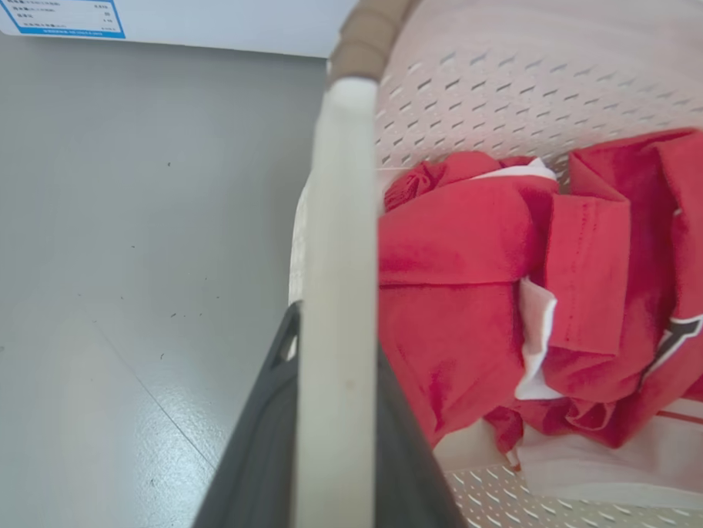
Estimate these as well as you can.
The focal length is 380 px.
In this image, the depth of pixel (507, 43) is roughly 136 millimetres.
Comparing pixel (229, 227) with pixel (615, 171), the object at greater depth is pixel (229, 227).
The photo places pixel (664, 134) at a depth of 180 millimetres.
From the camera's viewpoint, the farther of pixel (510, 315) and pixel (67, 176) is pixel (67, 176).
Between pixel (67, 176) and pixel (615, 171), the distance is 291 millimetres.
